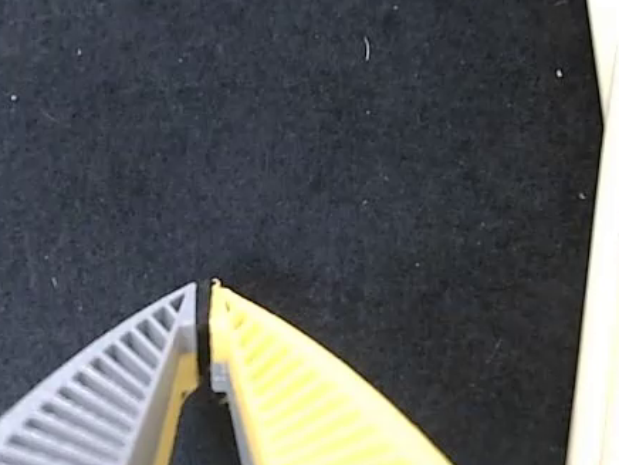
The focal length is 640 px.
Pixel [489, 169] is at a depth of 14 cm.
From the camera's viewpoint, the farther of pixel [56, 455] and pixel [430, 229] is pixel [430, 229].
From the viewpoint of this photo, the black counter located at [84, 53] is 13 cm away.
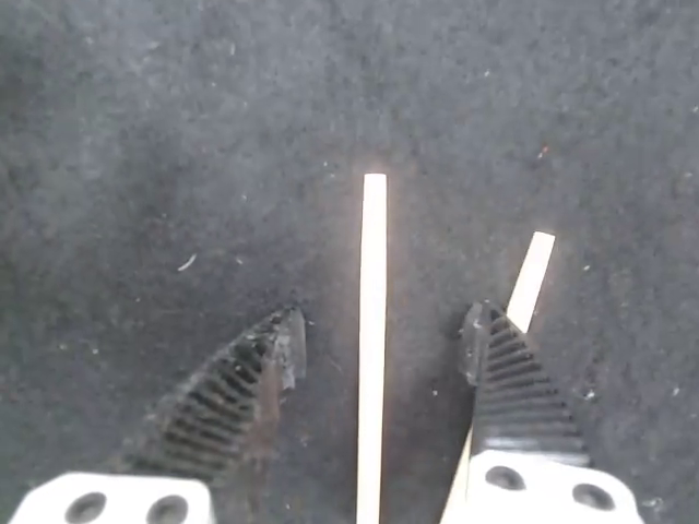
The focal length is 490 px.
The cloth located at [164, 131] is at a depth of 10 cm.
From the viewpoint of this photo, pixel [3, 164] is 9 cm away.
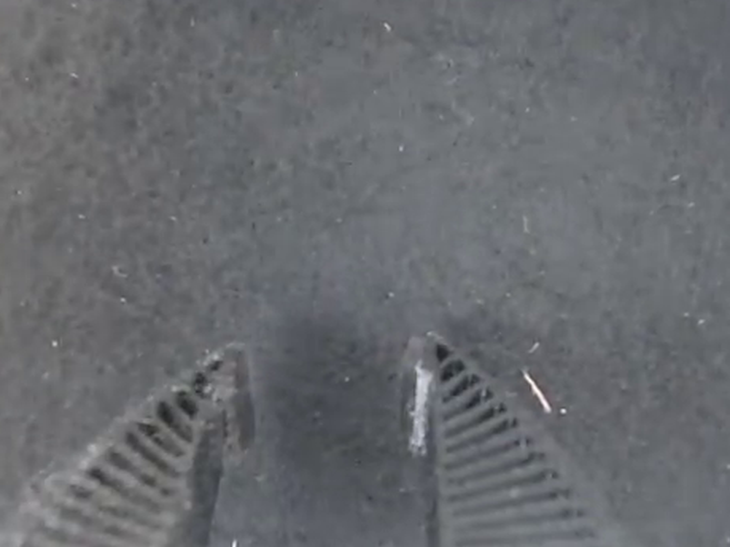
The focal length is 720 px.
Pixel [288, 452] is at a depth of 14 cm.
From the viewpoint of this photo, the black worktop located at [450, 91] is 14 cm away.
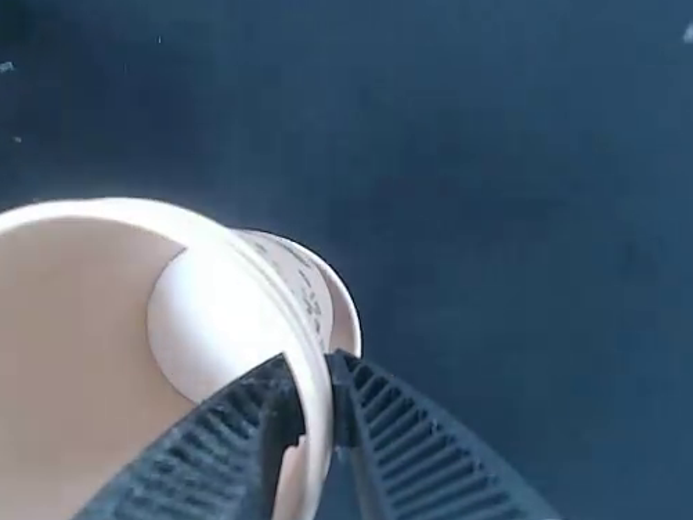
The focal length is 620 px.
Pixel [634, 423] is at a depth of 31 cm.
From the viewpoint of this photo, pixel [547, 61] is 32 cm away.
